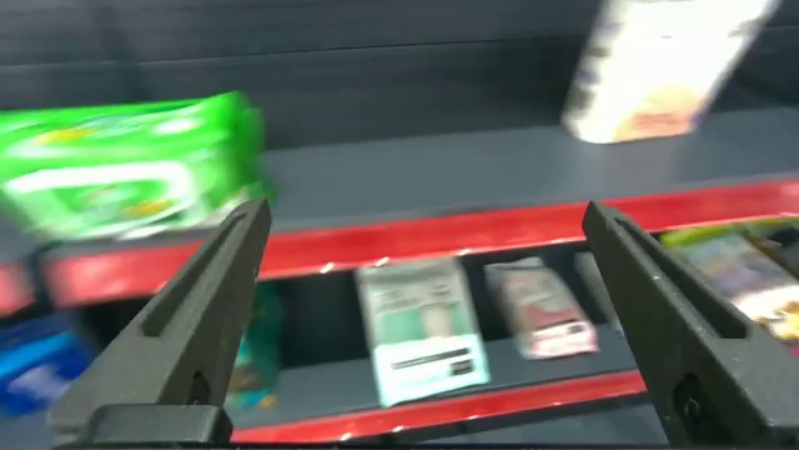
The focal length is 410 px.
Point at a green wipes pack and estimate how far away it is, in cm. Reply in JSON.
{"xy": [126, 170], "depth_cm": 32.8}
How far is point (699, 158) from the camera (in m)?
0.442
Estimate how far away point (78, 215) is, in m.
0.362
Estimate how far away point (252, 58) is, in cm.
59.0
